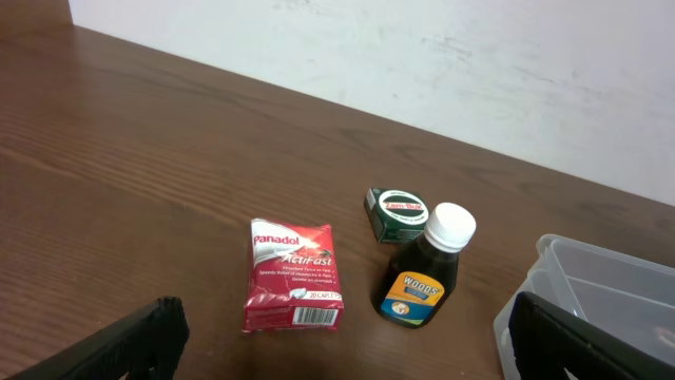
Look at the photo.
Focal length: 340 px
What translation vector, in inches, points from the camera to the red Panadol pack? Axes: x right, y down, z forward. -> (-1.3, 3.0, 9.4)
